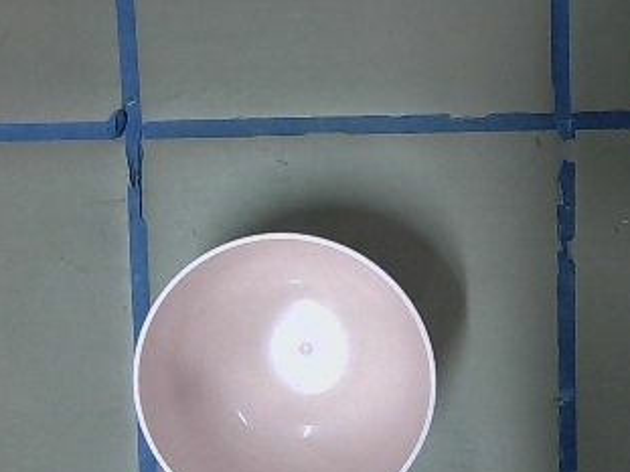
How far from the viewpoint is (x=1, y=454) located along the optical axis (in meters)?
0.570

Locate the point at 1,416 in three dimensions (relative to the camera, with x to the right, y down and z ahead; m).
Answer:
(-0.177, 0.102, 0.567)

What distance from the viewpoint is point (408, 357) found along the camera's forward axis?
0.511m

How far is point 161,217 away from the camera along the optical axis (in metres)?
0.540

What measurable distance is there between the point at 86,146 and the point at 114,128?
0.066 feet

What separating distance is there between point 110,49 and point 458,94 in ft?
0.633

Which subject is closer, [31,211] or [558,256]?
[558,256]

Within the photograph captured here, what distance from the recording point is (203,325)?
1.687ft

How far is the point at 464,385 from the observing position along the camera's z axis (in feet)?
1.740

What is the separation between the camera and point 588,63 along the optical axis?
1.634 feet

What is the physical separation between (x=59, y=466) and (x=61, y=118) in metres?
0.199

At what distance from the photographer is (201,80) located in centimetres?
52.7

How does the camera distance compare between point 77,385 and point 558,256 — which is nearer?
point 558,256

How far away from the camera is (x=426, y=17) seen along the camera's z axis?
50.7cm

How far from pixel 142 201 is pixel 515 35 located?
226 millimetres

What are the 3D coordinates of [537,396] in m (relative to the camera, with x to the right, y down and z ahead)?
(0.126, 0.091, 0.525)

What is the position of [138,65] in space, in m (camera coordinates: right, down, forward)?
(-0.096, -0.094, 0.531)

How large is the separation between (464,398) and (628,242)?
12.8 cm

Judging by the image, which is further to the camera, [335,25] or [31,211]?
[31,211]

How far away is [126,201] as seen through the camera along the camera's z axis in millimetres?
542

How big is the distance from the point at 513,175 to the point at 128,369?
24.4 centimetres
